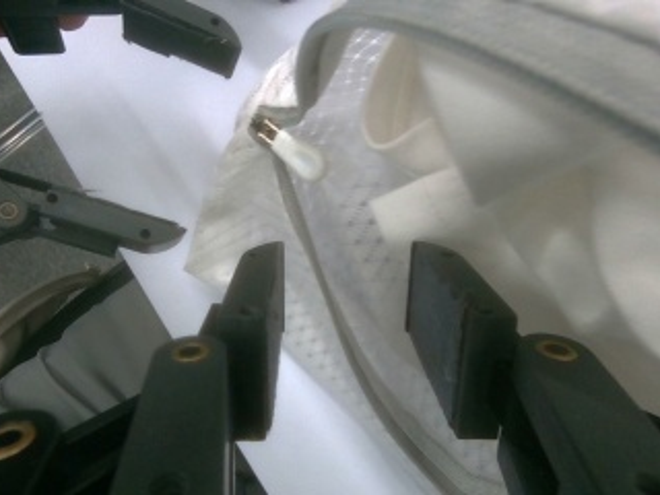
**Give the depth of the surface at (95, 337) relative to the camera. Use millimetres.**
297 mm

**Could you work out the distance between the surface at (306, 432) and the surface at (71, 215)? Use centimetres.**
11.7 cm

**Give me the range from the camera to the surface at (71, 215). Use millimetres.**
144 mm

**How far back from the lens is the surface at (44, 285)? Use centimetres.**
37.4 cm

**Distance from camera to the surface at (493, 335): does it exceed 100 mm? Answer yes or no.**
no

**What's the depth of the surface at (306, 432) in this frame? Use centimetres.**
17.6 cm

